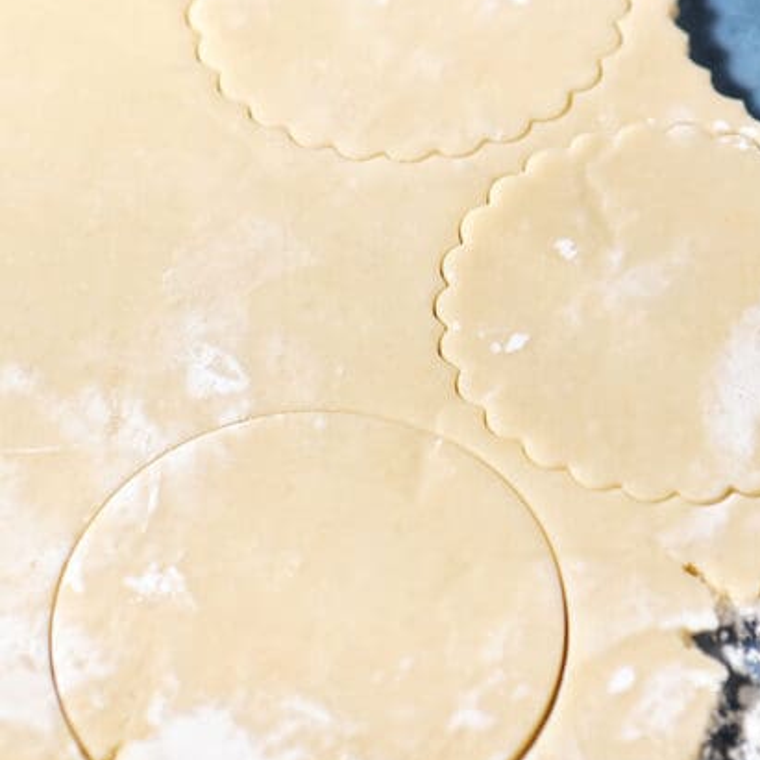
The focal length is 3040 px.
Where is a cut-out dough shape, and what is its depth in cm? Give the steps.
Position in the image: (309, 637)
Edges: (56, 675), (563, 600)
Span in the image = sqrt((563 - 56)^2 + (675 - 600)^2) = 513 px
Physical span: about 7.7 cm
Depth = focal length * physical span / span in the image = 3040 * 7.7 / 513 = 45.6 cm
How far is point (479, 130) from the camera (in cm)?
51.2
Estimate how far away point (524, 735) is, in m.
0.450
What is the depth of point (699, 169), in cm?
50.9
